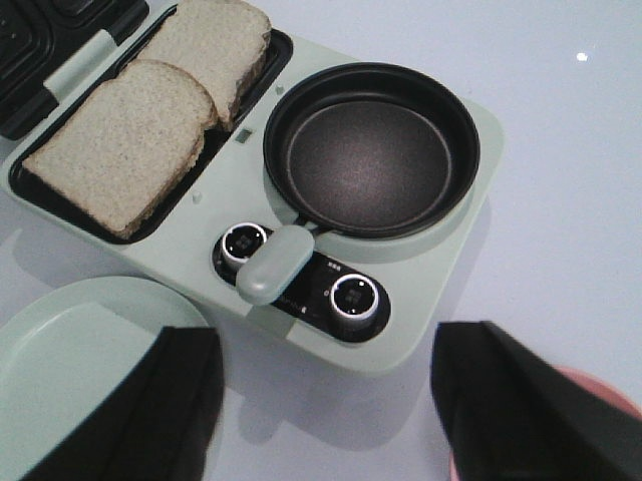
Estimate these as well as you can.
A string stretched from the pan seen at (x=371, y=151) to point (x=66, y=357) would measure 283 millimeters.
Of the bread seen at (x=121, y=155) and point (x=480, y=57), the more distant from the viewpoint is point (x=480, y=57).
The camera sees the pan seen at (x=371, y=151) at a depth of 402 millimeters.
The distance between the lens and point (x=337, y=425) is 355 millimeters.
